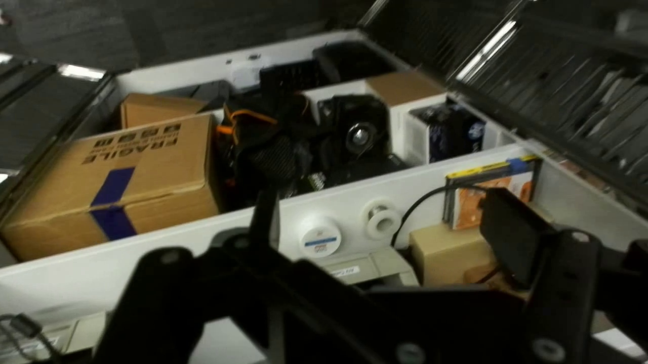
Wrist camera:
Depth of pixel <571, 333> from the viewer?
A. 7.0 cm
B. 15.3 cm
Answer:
A.
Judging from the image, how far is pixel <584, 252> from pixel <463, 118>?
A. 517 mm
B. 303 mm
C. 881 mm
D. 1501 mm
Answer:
A.
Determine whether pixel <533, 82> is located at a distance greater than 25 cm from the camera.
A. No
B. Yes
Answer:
B.
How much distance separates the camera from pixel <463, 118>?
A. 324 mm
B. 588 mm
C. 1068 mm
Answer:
B.
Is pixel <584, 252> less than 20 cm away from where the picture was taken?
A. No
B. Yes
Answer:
B.
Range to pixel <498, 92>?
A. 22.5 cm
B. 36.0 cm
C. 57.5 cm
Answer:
C.
